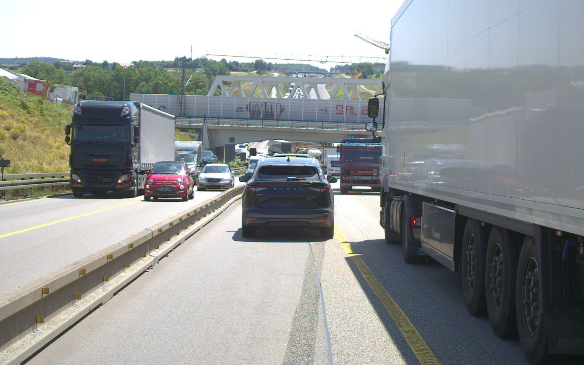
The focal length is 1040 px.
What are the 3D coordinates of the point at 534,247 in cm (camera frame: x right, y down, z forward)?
(191, 53, 814)

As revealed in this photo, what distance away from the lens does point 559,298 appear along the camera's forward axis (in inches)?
281

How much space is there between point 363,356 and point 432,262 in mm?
6978

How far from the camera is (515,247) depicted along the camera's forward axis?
8667 millimetres

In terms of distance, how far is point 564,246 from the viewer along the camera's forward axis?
22.3 ft

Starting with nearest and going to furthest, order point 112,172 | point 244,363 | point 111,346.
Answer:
point 244,363 → point 111,346 → point 112,172

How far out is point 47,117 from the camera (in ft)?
258

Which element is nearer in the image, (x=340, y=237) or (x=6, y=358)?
(x=6, y=358)

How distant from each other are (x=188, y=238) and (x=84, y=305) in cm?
875

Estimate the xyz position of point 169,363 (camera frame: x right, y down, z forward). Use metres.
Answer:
(-0.91, 1.38, 7.87)

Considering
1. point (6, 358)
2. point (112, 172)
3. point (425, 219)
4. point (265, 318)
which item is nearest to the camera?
point (6, 358)

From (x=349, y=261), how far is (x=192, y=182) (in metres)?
23.6

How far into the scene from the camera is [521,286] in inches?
341

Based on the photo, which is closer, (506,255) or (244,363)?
(244,363)

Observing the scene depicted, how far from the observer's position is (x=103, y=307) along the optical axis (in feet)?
34.2

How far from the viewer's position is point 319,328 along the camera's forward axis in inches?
377

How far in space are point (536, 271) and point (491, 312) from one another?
1673 mm

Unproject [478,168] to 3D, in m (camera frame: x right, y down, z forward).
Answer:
(1.79, -0.10, 9.92)

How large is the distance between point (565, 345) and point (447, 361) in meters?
1.15

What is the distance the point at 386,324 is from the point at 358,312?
2.70ft

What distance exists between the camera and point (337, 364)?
7867 millimetres

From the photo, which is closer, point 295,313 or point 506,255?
point 506,255

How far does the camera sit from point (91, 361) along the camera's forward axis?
310 inches
